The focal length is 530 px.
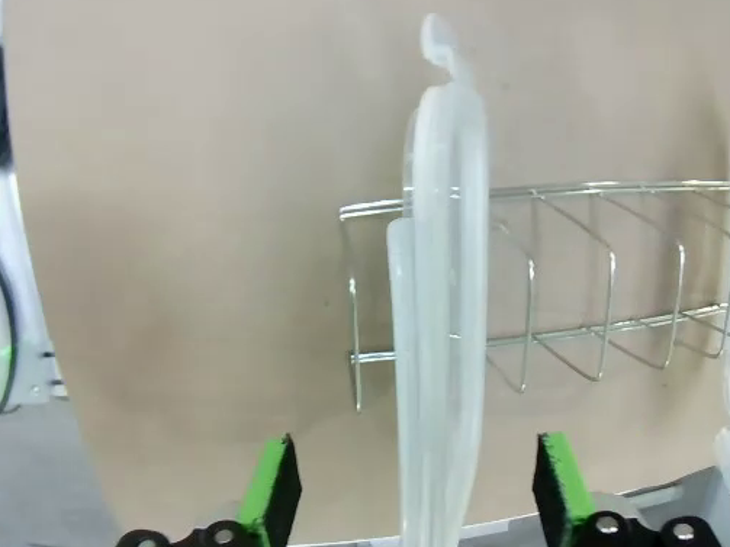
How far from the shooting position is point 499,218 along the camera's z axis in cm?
29.2

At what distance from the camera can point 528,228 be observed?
0.295m

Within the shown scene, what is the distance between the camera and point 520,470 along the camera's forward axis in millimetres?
340

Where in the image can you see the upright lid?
(441, 296)

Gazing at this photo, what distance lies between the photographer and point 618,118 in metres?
0.280

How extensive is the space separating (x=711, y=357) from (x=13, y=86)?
507 mm

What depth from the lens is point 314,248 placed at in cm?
29.1

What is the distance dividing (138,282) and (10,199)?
216 millimetres

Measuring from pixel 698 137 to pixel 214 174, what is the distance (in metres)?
0.300

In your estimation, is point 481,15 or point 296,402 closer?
point 481,15

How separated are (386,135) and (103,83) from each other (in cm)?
16.4

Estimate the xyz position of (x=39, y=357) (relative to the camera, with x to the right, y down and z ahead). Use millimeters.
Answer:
(-308, 76, 427)

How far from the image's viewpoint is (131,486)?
0.327 meters

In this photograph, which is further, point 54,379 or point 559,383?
point 54,379

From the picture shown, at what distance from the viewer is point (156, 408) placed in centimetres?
31.2

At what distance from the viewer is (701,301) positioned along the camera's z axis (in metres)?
0.315

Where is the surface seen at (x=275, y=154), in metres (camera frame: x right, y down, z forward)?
(-0.049, -0.064, 0.277)

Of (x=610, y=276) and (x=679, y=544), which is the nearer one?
(x=679, y=544)
